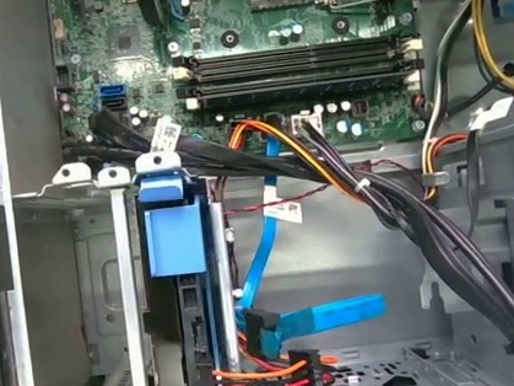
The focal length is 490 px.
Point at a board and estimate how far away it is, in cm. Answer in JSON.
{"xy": [107, 44], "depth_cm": 32.9}
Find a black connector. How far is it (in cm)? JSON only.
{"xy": [310, 371], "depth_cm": 19.9}
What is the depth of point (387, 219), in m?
0.270
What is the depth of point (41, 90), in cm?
29.5
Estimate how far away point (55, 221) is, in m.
0.302
